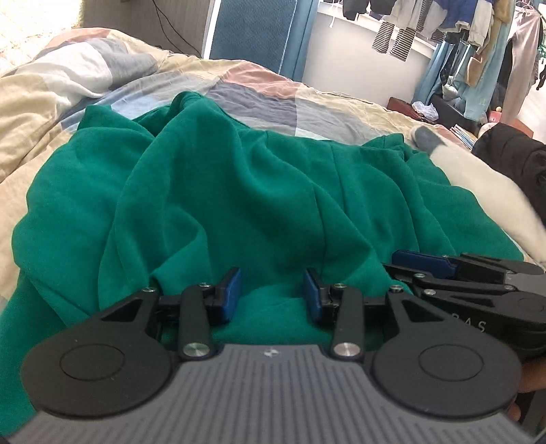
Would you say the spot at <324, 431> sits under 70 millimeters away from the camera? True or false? true
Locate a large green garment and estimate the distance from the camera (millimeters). <239, 188>, 169 millimeters
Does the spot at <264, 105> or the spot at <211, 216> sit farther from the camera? The spot at <264, 105> is the more distant one.
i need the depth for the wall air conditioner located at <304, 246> I can't see the wall air conditioner here.
